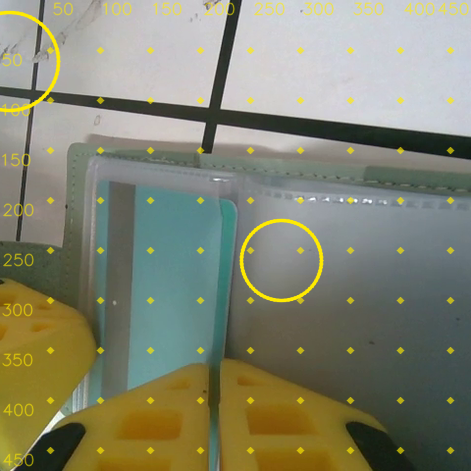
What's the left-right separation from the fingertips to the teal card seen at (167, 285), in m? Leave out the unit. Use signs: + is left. 0.012
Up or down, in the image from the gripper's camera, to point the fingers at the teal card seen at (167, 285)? up
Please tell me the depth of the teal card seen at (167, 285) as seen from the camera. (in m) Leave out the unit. 0.102
